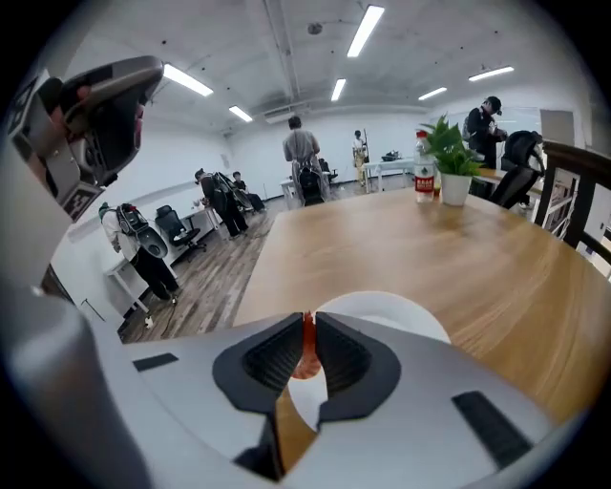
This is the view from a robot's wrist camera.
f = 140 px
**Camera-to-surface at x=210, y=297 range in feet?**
Somewhere near 4.8 ft.

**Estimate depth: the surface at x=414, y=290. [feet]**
Roughly 0.6 ft from the viewpoint.

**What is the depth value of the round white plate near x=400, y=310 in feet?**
I'd estimate 0.5 ft.

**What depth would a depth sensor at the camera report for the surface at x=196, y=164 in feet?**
Looks like 10.6 ft.

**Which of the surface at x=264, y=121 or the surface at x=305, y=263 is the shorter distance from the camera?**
The surface at x=305, y=263 is the nearer one.

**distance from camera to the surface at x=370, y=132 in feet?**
Close to 14.3 ft.

